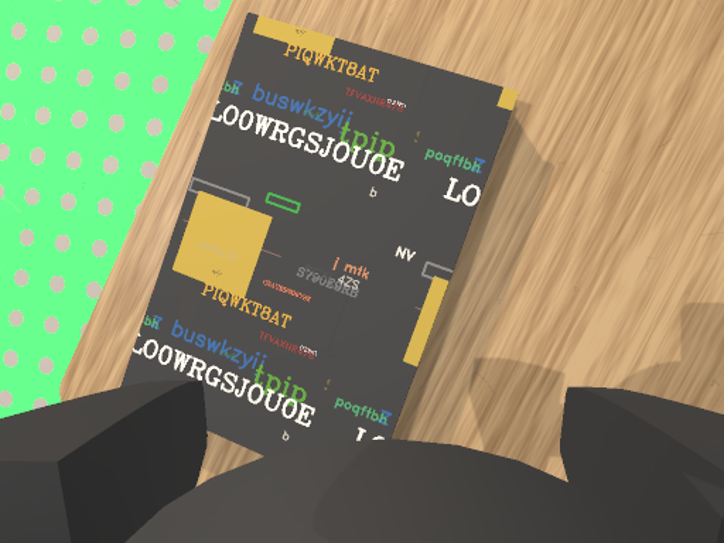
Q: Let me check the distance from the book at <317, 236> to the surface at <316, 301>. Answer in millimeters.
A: 27 mm or so.
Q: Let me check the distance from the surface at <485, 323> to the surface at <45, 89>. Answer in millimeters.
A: 244 mm or so.
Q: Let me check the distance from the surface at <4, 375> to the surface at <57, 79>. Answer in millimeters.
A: 152 mm or so.
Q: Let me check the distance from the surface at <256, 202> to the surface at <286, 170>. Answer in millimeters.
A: 19 mm or so.
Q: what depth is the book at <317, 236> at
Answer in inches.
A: Close to 9.0 in.
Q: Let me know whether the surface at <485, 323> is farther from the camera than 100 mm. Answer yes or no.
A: Yes.
